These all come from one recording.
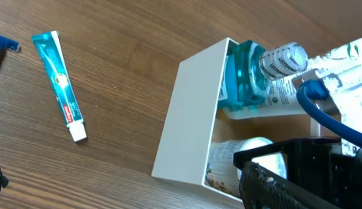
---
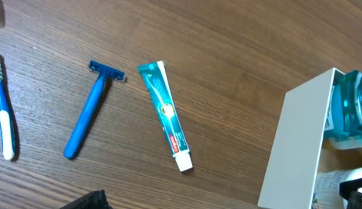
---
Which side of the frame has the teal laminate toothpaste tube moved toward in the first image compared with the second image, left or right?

left

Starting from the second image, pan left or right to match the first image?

right

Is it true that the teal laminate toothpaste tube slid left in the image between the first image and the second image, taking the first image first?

no

